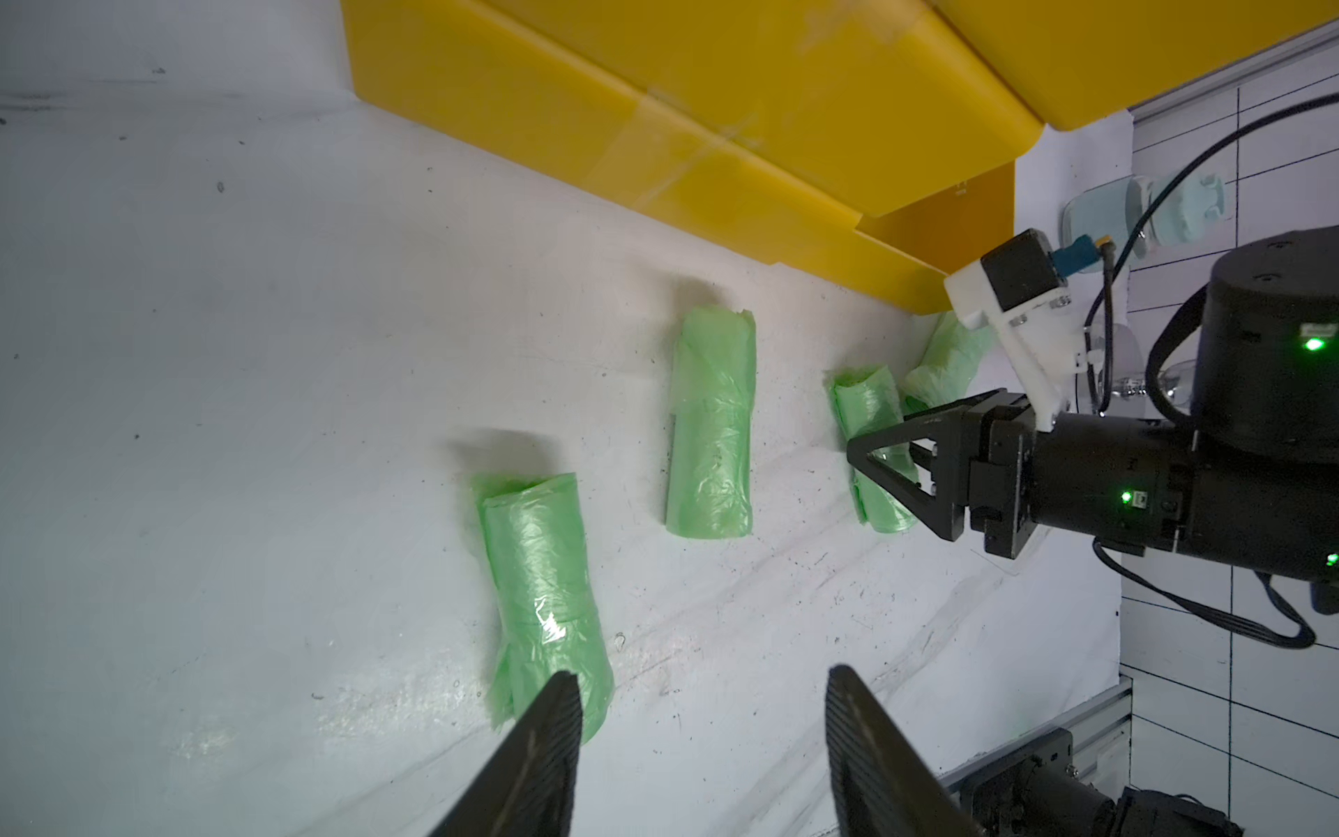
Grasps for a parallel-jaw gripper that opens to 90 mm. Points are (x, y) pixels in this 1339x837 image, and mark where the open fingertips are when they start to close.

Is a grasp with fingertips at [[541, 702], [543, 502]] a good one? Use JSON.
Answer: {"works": false, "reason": "finger_hits_object"}

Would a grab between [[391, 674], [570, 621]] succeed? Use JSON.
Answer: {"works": false, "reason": "finger_hits_object"}

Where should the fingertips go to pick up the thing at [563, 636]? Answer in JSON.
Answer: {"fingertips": [[468, 633], [602, 574]]}

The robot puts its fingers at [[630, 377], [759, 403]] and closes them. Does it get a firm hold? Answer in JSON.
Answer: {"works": true}

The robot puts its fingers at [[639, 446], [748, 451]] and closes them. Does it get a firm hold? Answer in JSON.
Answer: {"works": true}

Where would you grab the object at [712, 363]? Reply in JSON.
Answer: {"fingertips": [[633, 351], [753, 444]]}

